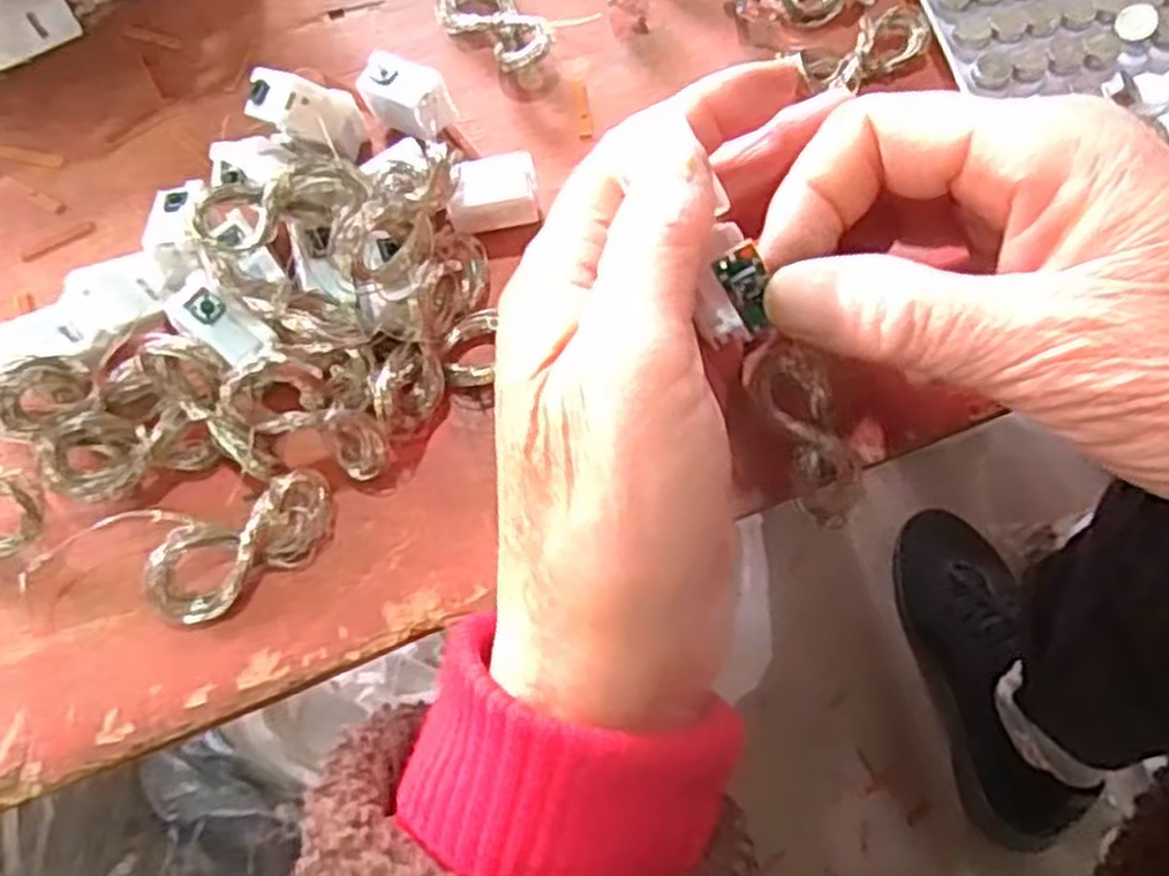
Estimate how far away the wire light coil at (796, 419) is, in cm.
23.7
